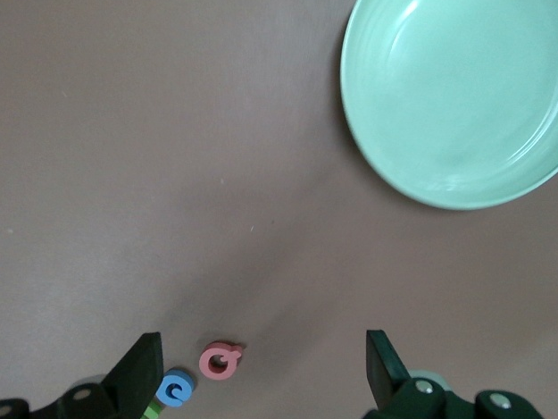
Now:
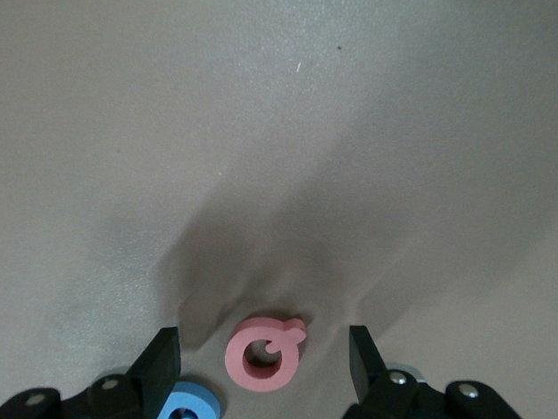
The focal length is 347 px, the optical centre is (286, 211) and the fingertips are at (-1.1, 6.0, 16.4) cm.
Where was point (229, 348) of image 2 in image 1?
[202, 357]
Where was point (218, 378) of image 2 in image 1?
[194, 370]
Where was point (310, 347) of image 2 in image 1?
[243, 361]
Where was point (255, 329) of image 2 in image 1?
[216, 349]
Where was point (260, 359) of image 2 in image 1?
[217, 363]
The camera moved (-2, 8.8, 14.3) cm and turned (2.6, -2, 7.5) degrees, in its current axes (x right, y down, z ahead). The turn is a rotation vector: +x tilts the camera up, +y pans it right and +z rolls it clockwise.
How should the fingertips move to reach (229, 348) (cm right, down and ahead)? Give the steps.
In image 1: (202, 357)
Lens distortion: small
Without the rotation = (202, 357) rotated by (-2.6, 2, -7.5) degrees = (234, 384)
Disparity in y = 384 - 348 = 36 px
Pixels from centre = 384 - 211 = 173 px
Depth = (focal length · move down - pixels from centre · move ahead) / disparity = (347 · 8.8 - 173 · 14.3) / 36 = (3053.6 - 2473.9) / 36 = 579.7 / 36 = 16.1 cm
Right of the camera = (x - centre x) · depth / focal length = (229 - 286) · 16.1 / 347 = -2.6 cm
Down from the camera = (y - centre y) · depth / focal length = (348 - 211) · 16.1 / 347 = 6.4 cm
From the fingertips = (right, down, depth) - fingertips = (-2.6, 6.4, 16.1) - (-1.1, 6.0, 16.4) = (-1.5, 0.4, -0.3) cm
If I closed now, would that point be between the fingertips? yes
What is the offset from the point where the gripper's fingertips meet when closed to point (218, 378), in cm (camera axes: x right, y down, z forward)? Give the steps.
In image 1: (194, 370)
Lens distortion: small, but the shift is too small to rely on once the turn is undone
Depth by eye ≈ 16.2 cm
Right of the camera = (x - centre x) · depth / focal length = (218 - 286) · 16.2 / 347 = -3.2 cm
Down from the camera = (y - centre y) · depth / focal length = (378 - 211) · 16.2 / 347 = 7.8 cm
From the fingertips = (right, down, depth) - fingertips = (-3.2, 7.8, 16.2) - (-1.1, 6.0, 16.4) = (-2.1, 1.8, -0.2) cm
If I closed now, would that point be between the fingertips? no
